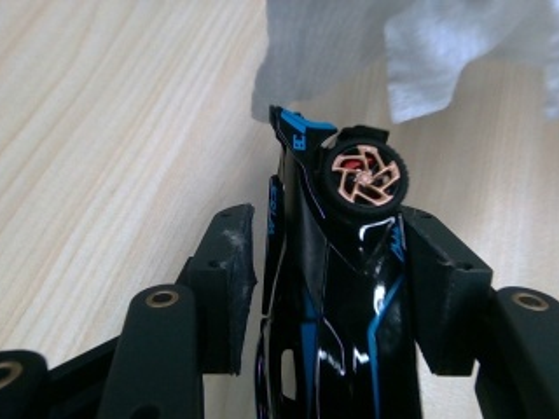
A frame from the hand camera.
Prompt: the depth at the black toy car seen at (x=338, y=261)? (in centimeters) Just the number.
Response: 7.6

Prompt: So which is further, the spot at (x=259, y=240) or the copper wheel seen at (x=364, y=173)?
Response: spot at (x=259, y=240)

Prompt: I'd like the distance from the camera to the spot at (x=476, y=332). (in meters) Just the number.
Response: 0.069

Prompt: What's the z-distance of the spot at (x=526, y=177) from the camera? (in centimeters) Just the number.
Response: 16.0

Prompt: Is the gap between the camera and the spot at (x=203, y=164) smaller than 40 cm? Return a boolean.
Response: true

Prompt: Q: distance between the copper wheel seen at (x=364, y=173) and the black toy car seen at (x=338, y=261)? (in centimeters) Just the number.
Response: 1.9

